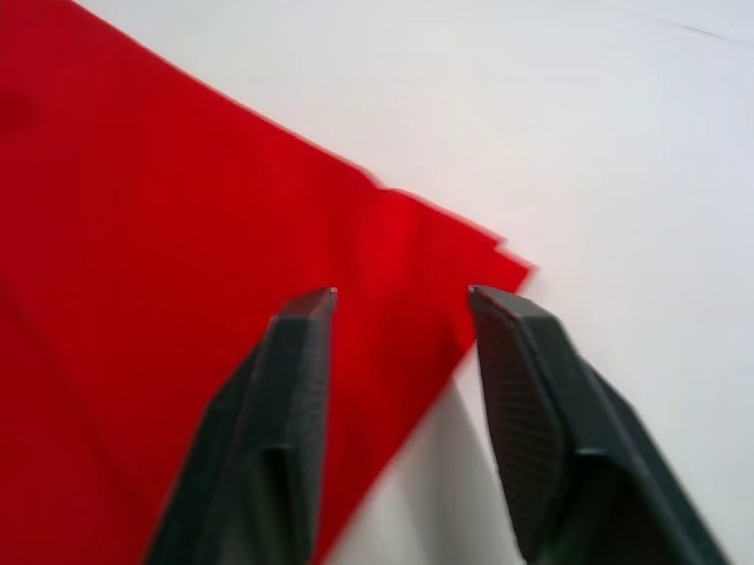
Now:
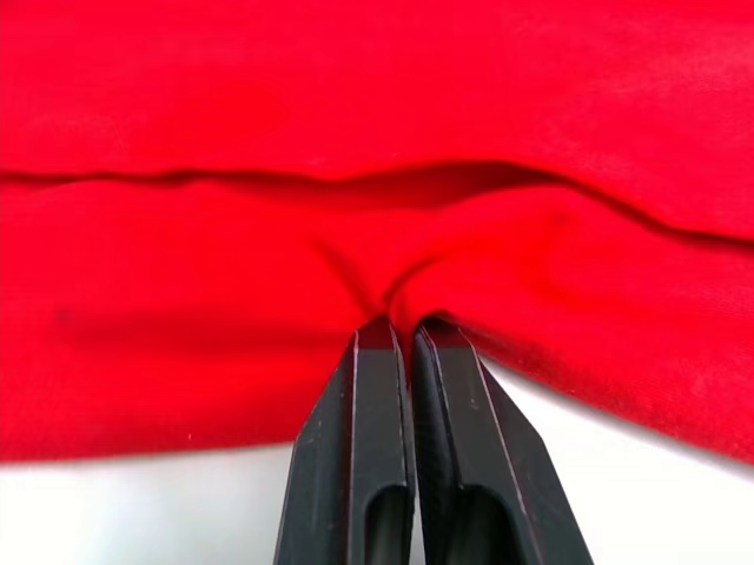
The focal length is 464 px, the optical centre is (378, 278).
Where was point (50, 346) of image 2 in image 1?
out of view
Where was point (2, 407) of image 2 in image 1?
out of view
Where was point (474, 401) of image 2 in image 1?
on the gripper
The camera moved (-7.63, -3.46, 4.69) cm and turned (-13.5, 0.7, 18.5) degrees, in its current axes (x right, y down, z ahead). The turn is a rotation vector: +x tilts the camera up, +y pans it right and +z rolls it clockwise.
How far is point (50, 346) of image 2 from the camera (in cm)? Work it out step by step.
In image 1: out of view, so can't triangulate
Depth by eye ≈ 9.7 cm
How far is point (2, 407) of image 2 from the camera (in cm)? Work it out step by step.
In image 1: out of view, so can't triangulate
Depth by eye ≈ 9.2 cm
